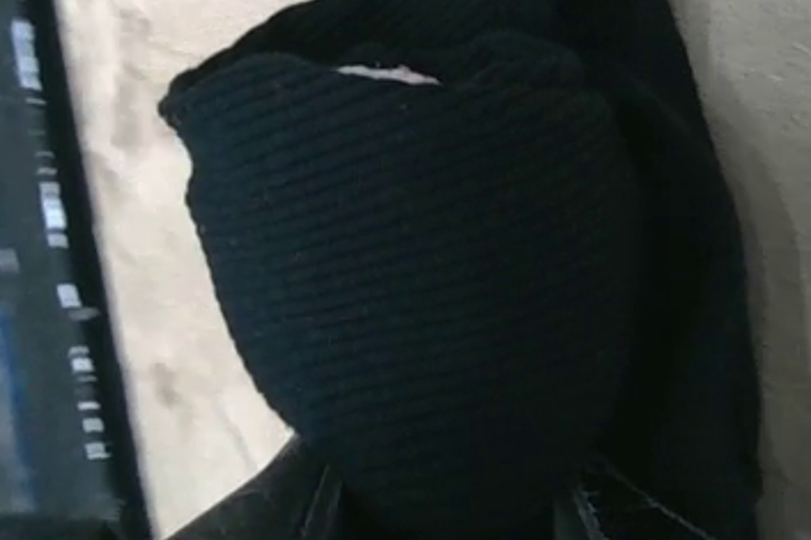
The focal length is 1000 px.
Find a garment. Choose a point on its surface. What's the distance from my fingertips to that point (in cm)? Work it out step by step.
Where the fingertips would meet: at (452, 419), depth: about 14.6 cm
Garment: at (460, 201), depth: about 9.7 cm
Ahead = object depth - fingertip depth = 9.7 - 14.6 = -4.9 cm
Right of the fingertips: about 0.2 cm
Down from the fingertips: about -3.3 cm
Distance = sqrt(ahead^2 + right^2 + down^2) = sqrt((-4.9)^2 + 0.2^2 + (-3.3)^2) = 5.9 cm
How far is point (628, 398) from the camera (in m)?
0.115
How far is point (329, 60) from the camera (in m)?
0.128
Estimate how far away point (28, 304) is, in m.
0.310
